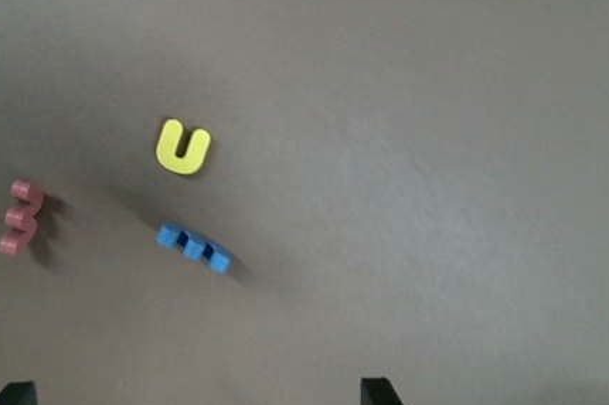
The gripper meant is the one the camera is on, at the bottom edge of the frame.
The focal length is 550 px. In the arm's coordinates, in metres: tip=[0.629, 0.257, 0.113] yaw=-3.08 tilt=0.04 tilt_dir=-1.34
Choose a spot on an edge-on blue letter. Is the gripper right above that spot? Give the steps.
Edge-on blue letter: at (196, 248)
Spot straight below the gripper: (215, 286)
Error right in the image ~ -0.008 m
Error up in the image ~ 0.025 m
Image right, in the arm's axes = (cos(yaw), sin(yaw)) = (cos(-3.08), sin(-3.08)) = (-0.998, -0.062)
Image up, in the arm's axes = (-sin(yaw), cos(yaw)) = (0.062, -0.998)
Move = error right * image right + error up * image up = -0.008 * (-0.998, -0.062) + 0.025 * (0.062, -0.998) = (0.010, -0.024) m
Goal = tip + move = (0.629, 0.257) + (0.010, -0.024) = (0.639, 0.233) m
Length of the move = sqrt(0.010**2 + (-0.024)**2) = 0.026 m
Lined up (within 0.02 m)? 0.026 >= 0.02, so no
